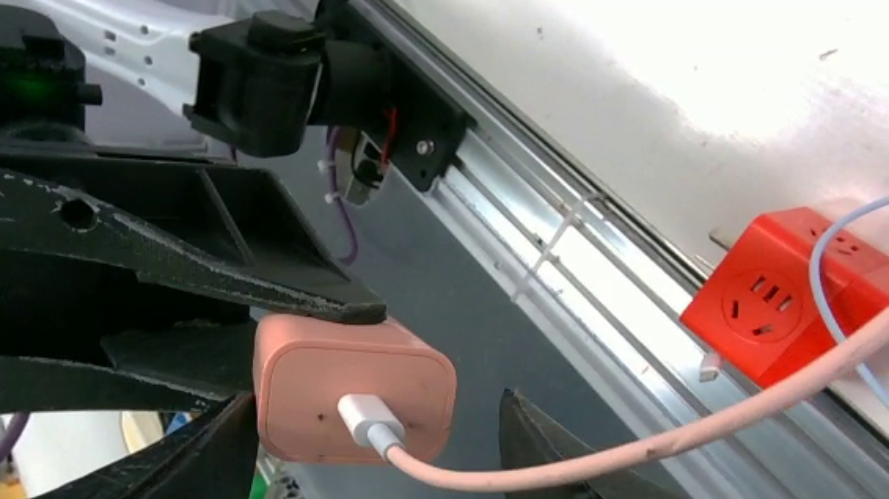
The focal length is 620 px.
(1) Measured directly from the gripper's fingertips, is the pink charger plug more than 50 mm away?
Solution: No.
(2) Is the red adapter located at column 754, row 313 within 400 mm of the gripper's fingertips by straight-line distance?
Solution: Yes.
